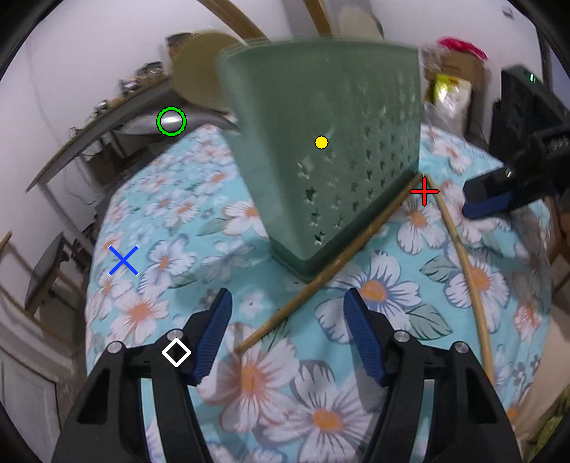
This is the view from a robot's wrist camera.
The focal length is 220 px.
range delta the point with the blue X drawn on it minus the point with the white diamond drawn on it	147 millimeters.
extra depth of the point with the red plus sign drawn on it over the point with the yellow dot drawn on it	83 millimeters.
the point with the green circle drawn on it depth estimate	96 millimeters.
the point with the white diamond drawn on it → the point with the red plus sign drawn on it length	231 millimeters.
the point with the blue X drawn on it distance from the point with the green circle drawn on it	199 millimeters.
